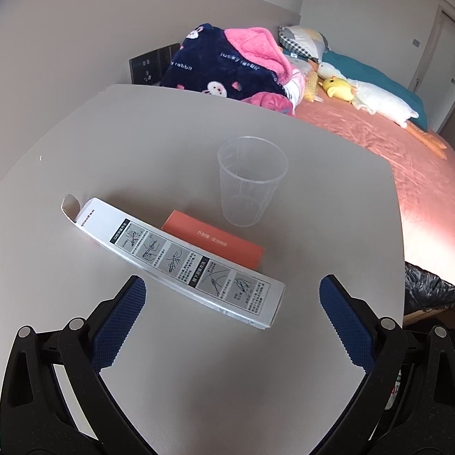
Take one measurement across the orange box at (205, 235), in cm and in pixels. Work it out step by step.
Real size ≈ 6.6 cm
Endpoints: (166, 219), (261, 260)
Size in pixels = √((261 - 166)² + (260 - 219)²) = 103 px
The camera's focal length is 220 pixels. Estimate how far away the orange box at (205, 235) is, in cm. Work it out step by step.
Distance from the camera = focal length · real size / size in pixels = 220 · 6.6 / 103 = 14.1 cm
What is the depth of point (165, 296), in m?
0.130
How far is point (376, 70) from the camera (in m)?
1.139
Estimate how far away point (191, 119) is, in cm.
23.8
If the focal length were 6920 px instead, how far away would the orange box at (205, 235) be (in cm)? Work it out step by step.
Distance from the camera = focal length · real size / size in pixels = 6920 · 6.6 / 103 = 443.4 cm
